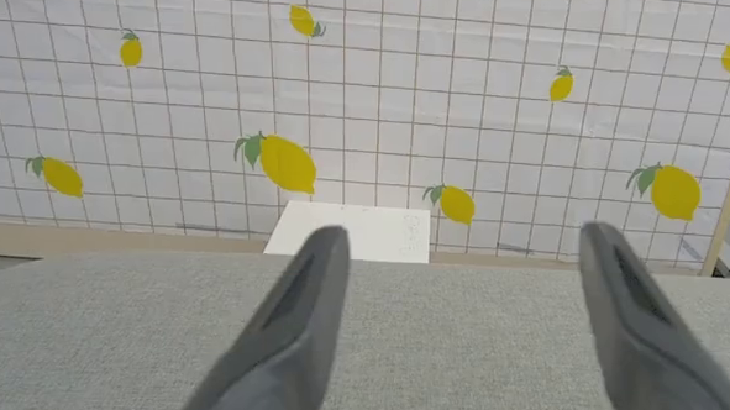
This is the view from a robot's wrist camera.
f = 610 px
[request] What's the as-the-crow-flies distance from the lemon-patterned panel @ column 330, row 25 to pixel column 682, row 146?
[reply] 0.540 m
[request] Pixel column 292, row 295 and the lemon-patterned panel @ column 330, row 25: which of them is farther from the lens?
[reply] The lemon-patterned panel @ column 330, row 25
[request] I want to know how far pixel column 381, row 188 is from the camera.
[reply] 0.936 m
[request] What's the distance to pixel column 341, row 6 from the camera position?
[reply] 0.814 m
